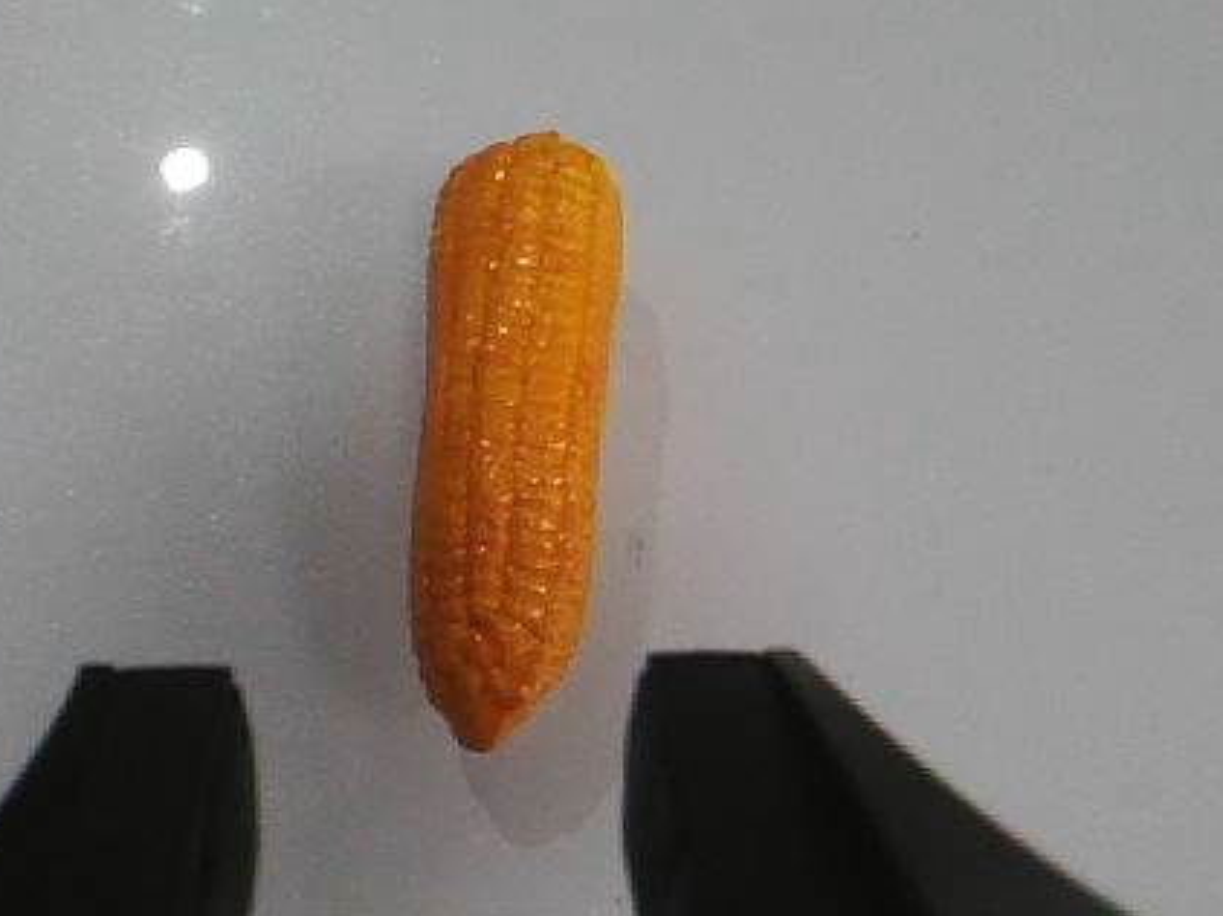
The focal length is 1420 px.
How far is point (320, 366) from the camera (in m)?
0.35
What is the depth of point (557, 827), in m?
0.31
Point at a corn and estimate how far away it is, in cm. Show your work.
Location: (526, 221)
Opposite edges: (492, 745), (535, 134)
Apparent span = √((535 - 492)² + (745 - 134)²) = 613 px
Actual span ≈ 13.5 cm
Distance = focal length · actual span / apparent span = 1420 · 13.5 / 613 = 31.3 cm
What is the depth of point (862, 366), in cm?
34.3
